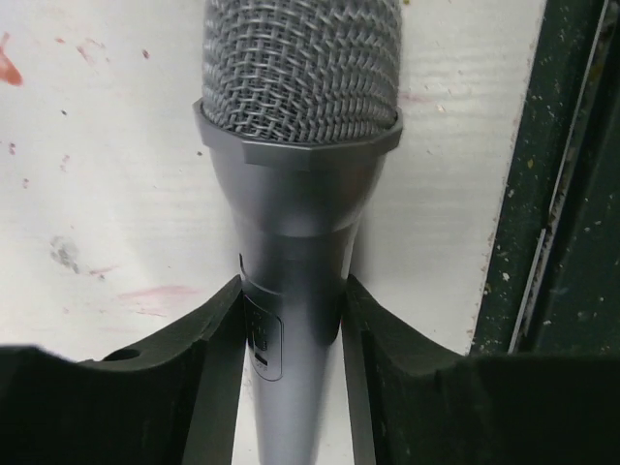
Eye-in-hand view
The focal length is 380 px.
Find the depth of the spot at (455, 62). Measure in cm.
Close to 10.9 centimetres.
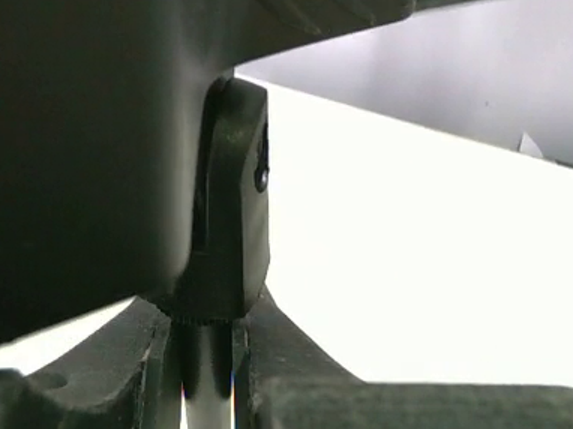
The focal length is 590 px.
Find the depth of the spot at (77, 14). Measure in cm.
Close to 5.0 centimetres.
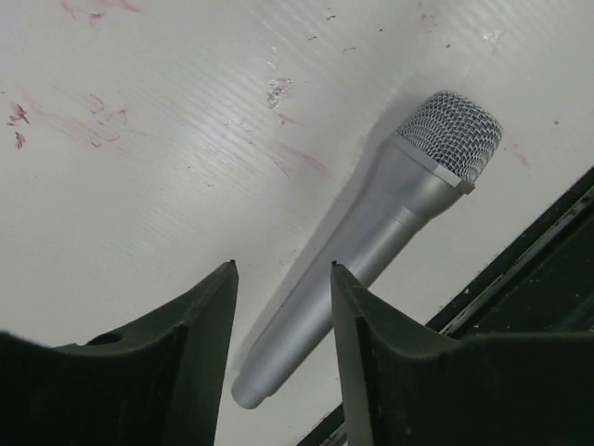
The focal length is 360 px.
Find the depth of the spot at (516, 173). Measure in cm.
Close to 21.2 centimetres.
